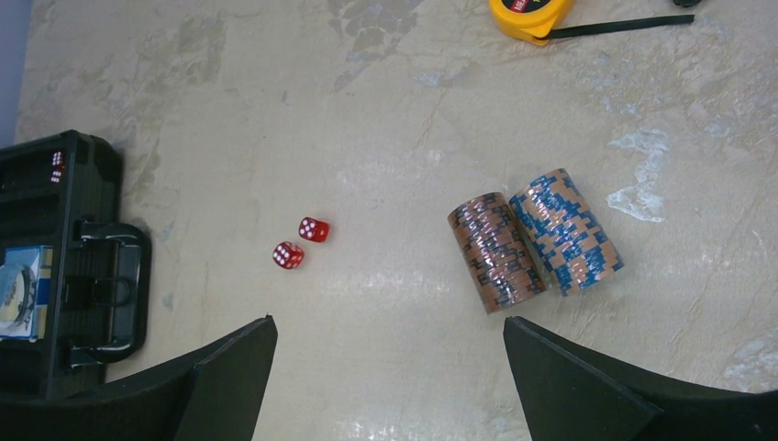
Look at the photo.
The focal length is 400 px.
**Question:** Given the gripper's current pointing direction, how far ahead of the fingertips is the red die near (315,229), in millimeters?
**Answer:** About 150 mm along the axis.

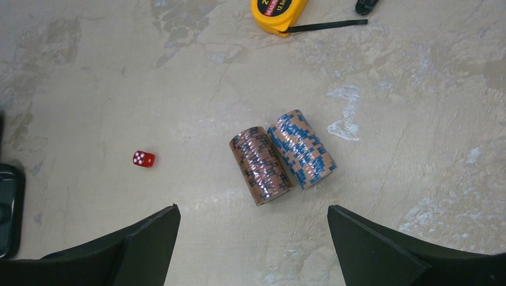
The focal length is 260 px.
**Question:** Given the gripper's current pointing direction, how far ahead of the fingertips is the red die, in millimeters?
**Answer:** About 133 mm along the axis.

